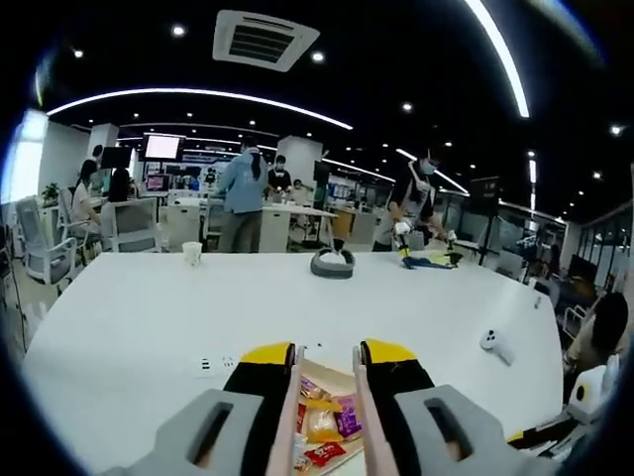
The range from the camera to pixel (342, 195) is 5.4 m.
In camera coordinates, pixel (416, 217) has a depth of 1.5 m.
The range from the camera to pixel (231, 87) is 2.5 m.
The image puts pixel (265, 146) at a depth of 5.2 m.
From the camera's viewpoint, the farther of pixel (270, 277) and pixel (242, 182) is pixel (242, 182).
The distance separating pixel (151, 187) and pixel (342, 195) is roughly 4.5 m.
